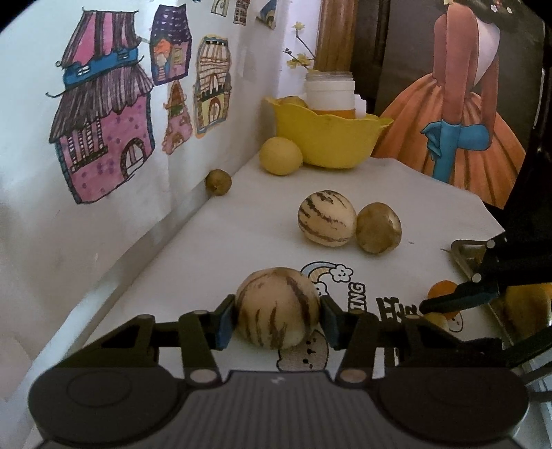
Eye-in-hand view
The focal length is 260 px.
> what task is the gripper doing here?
It seems to be picking up or placing a round, fruit-like object.
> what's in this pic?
A black gripper is around a round brownish fruit-like object on a pale surface, with more round objects, a yellow container and a wall with cartoon drawings behind it.
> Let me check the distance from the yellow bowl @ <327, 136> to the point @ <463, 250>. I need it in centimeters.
24.2 centimeters
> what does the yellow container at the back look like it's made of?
Probably plastic
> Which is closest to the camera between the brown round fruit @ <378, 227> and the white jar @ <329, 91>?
the brown round fruit
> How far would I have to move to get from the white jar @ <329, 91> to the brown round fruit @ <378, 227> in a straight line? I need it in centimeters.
24.8 centimeters
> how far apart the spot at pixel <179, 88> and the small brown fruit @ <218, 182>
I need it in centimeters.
12.3 centimeters
